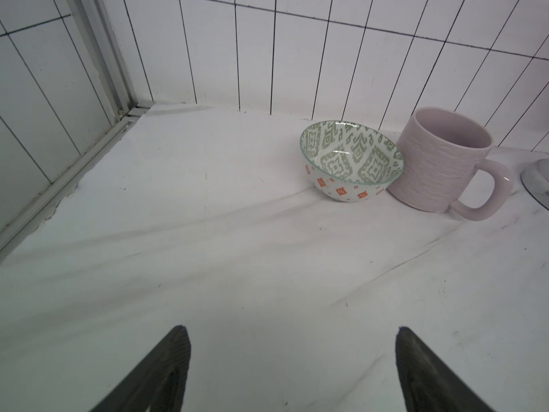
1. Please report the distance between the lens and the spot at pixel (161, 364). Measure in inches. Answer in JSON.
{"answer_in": 2.9}
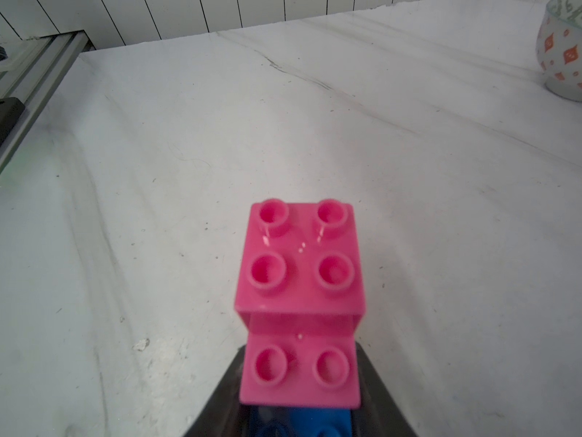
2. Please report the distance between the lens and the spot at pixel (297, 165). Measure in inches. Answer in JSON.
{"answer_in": 7.8}
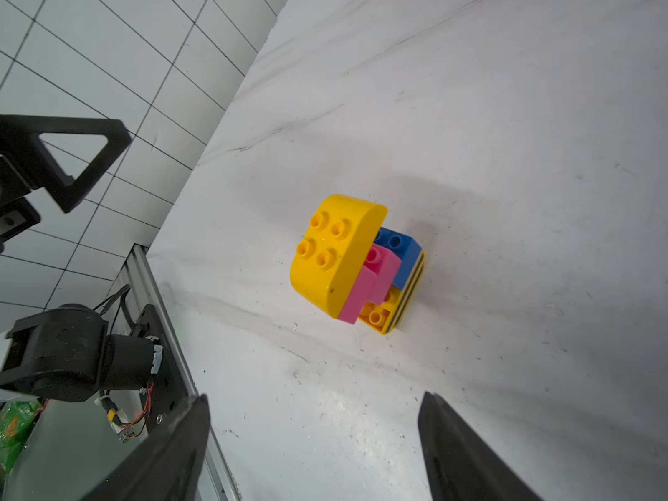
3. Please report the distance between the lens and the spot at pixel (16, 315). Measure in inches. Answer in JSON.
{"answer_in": 19.2}
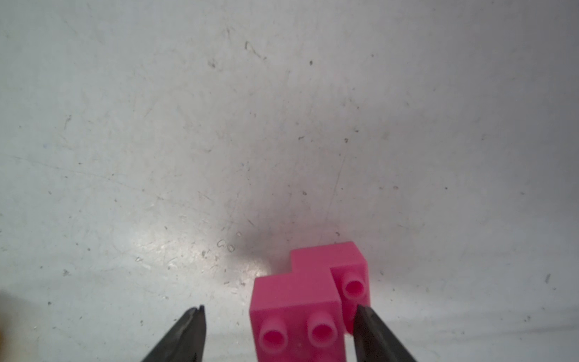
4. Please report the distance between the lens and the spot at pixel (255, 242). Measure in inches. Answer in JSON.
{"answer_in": 4.6}
